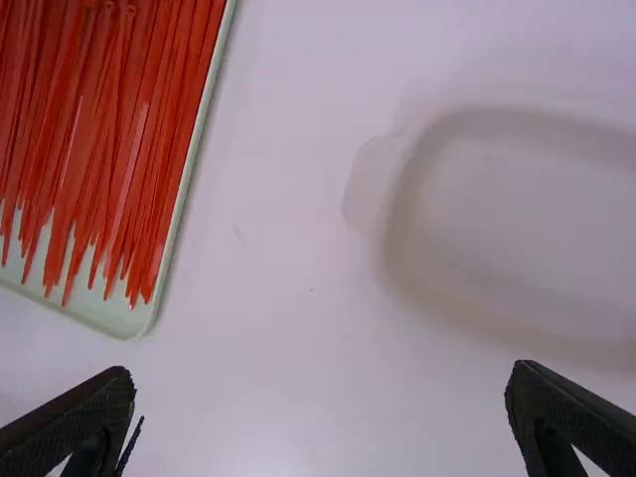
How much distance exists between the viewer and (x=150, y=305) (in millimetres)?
332

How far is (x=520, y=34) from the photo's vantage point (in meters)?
0.251

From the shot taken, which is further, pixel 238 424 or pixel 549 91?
pixel 238 424

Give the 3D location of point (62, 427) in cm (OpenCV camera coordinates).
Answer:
(-4.6, 3.3, 7.0)

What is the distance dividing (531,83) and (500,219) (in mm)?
89

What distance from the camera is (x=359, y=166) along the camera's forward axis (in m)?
0.283

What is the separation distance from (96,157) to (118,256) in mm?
88

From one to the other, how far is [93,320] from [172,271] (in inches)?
3.77

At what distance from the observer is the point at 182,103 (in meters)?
0.309

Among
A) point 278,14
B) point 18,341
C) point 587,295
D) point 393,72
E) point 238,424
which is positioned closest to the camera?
point 587,295

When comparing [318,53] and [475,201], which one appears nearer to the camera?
[475,201]

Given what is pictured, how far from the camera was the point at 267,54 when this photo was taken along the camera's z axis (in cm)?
29.7

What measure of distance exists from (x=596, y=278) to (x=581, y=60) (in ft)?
0.453

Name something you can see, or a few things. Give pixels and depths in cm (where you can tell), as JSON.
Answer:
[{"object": "tie tails", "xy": [99, 148]}, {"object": "shallow white dish", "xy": [507, 224], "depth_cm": 25.7}]

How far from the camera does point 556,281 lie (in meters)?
0.250

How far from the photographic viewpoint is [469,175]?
10.32 inches

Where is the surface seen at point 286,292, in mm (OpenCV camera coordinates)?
(-25, 38, 301)

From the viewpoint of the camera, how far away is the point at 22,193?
1.199 ft
